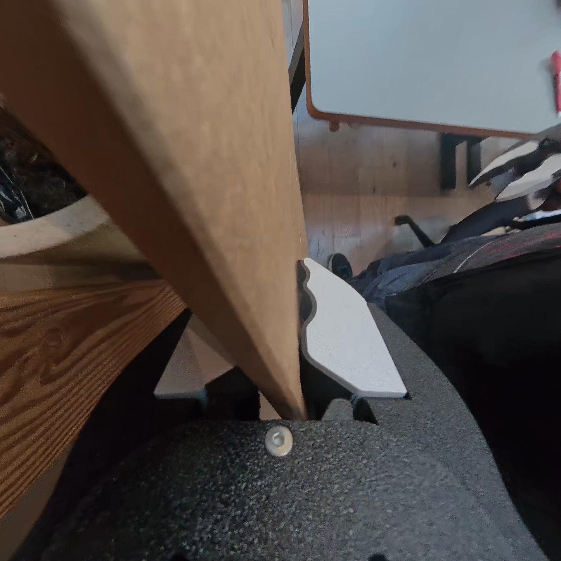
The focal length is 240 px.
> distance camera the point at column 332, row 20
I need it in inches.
19.9 inches
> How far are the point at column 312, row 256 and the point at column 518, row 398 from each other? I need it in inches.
42.5 inches
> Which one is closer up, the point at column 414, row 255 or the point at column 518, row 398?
the point at column 518, row 398
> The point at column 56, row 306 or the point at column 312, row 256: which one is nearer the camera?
the point at column 56, row 306
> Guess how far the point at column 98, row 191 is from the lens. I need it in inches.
1.5 inches
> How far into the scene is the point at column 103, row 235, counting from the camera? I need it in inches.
14.0 inches
